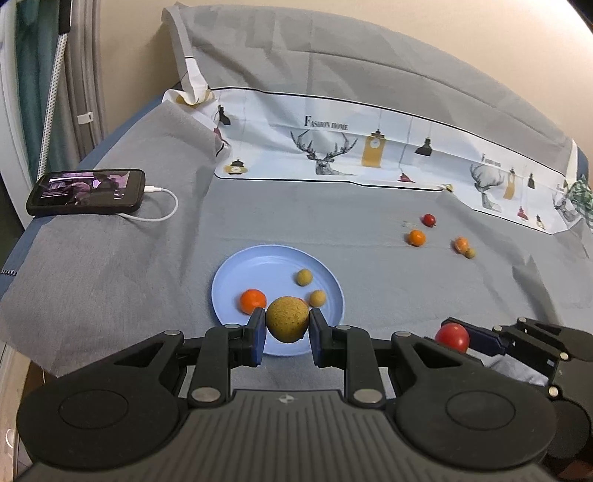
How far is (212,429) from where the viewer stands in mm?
48

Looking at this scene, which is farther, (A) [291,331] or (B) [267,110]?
(B) [267,110]

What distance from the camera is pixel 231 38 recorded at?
53.6 centimetres

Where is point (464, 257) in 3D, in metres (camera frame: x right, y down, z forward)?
(0.432, 0.024, 0.581)

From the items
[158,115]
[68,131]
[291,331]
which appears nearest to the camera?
[291,331]

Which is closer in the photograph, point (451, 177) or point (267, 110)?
point (267, 110)

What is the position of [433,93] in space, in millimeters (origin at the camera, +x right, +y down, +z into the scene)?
(421, -450, 631)

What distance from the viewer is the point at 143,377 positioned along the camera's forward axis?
0.062 meters

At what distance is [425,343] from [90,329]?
0.837 ft

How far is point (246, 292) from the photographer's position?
0.383 m

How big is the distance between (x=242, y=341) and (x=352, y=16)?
0.926 m

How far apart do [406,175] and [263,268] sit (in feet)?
1.851

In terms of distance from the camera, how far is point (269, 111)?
2.147 ft

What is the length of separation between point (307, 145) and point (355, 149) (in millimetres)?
140

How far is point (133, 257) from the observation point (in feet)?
0.905

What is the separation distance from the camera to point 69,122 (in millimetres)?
578

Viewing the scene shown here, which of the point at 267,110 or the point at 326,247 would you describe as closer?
the point at 326,247

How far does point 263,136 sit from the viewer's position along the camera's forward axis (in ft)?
2.262

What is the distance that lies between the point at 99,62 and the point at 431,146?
45.50 inches

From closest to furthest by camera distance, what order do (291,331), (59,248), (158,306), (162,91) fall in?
1. (291,331)
2. (59,248)
3. (158,306)
4. (162,91)

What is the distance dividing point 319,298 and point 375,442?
0.372 metres

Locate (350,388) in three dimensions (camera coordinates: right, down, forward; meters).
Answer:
(0.016, 0.036, 0.063)

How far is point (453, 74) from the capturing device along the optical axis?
1.968 feet
